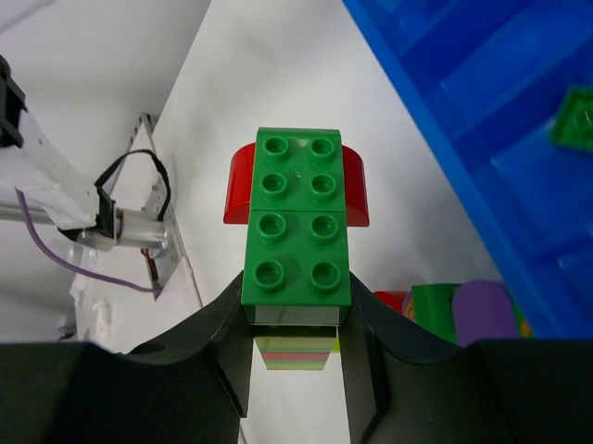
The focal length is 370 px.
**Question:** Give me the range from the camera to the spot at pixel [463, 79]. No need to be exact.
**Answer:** 28 centimetres.

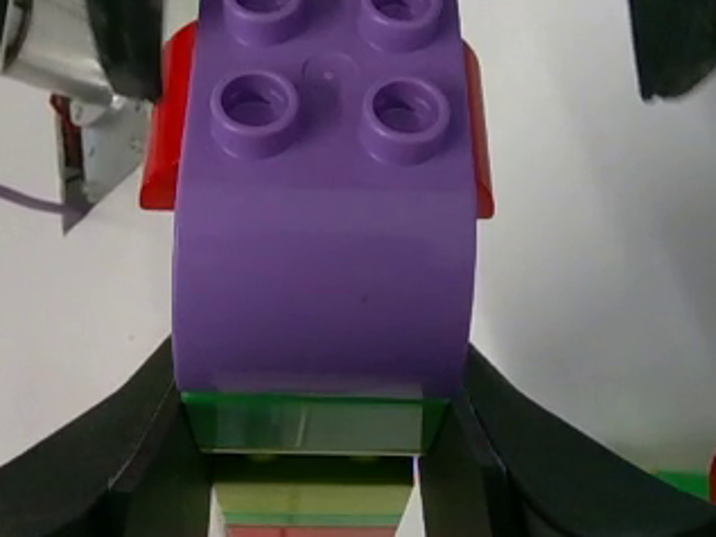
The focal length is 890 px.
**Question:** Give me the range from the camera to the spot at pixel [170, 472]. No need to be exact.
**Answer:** 10 centimetres.

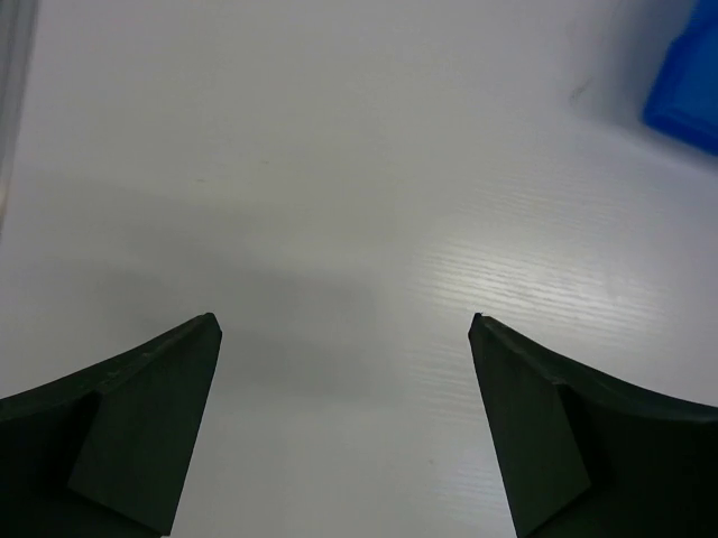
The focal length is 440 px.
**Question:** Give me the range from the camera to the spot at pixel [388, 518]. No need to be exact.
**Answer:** 28 centimetres.

